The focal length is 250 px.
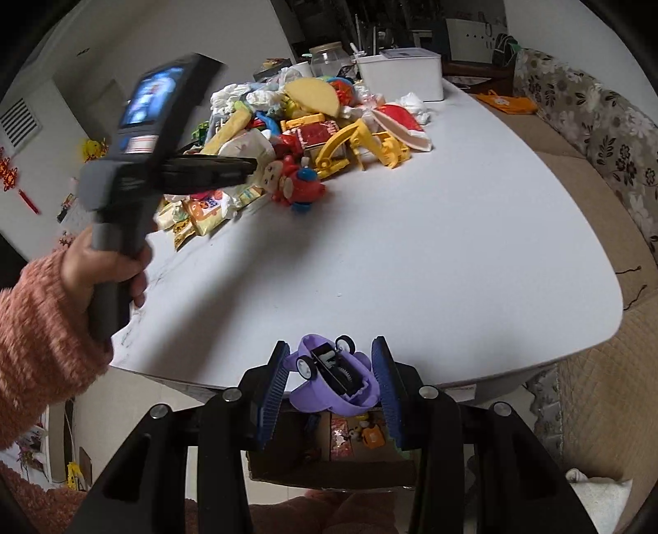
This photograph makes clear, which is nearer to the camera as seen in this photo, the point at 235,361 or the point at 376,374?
the point at 376,374

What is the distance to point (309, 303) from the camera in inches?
8.59

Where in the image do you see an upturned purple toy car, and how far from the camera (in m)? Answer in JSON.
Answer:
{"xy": [350, 394], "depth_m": 0.097}

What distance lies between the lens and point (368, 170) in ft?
0.977

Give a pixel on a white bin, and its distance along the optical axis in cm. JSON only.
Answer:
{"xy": [401, 74], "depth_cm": 34.2}

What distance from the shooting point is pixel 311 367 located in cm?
10.1

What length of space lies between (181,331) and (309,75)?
2.460ft

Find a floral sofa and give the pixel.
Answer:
(596,123)

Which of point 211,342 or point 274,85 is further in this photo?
point 274,85

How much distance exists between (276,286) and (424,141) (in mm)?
264

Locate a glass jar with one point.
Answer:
(329, 58)

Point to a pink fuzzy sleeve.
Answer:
(41,321)

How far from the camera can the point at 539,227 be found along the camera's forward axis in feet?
0.622

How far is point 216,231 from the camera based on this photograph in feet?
1.046

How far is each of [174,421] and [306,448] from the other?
855 millimetres

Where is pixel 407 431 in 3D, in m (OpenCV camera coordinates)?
(0.022, 0.043, 0.063)

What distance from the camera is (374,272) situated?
0.217m

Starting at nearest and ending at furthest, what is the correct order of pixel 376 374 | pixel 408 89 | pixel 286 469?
pixel 376 374 → pixel 408 89 → pixel 286 469

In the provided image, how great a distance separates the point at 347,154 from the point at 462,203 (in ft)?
0.512

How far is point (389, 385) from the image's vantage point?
0.276 feet

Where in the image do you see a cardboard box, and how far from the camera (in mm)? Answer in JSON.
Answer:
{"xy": [329, 464], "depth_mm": 677}

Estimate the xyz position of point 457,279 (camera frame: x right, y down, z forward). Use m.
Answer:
(0.104, -0.005, 0.191)

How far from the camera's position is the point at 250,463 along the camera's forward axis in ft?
1.486
